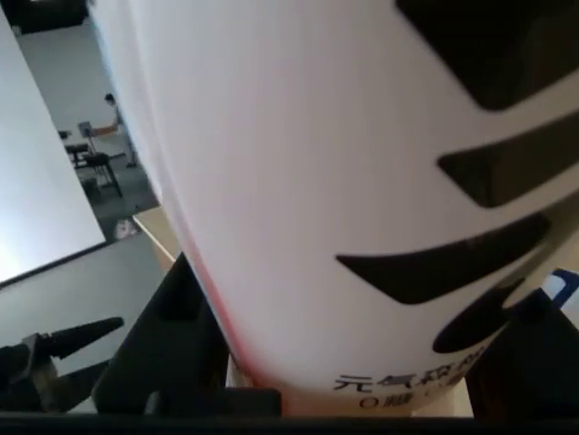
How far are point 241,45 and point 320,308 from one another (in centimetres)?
3.7

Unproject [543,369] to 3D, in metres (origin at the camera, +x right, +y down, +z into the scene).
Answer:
(0.046, 0.027, 0.069)

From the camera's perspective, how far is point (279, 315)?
0.199 feet

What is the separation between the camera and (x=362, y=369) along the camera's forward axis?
0.068 metres

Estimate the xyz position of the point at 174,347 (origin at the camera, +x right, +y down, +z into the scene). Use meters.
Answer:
(-0.022, 0.024, 0.075)

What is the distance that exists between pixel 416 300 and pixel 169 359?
46 mm

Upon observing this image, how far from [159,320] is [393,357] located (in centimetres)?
4.6

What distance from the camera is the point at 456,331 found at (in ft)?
0.203

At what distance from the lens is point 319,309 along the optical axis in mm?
58

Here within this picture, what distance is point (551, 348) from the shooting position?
0.239 feet

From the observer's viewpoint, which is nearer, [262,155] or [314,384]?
[262,155]

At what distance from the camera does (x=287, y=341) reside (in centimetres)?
6.5

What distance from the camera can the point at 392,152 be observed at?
42mm

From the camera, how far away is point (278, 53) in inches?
1.52

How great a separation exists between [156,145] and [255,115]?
0.60 inches

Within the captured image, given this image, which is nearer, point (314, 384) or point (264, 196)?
point (264, 196)

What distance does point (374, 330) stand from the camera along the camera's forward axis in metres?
0.060

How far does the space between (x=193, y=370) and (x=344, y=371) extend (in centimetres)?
2.7

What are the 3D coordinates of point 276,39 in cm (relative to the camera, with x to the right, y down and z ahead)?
(-0.1, -1.7, 3.8)
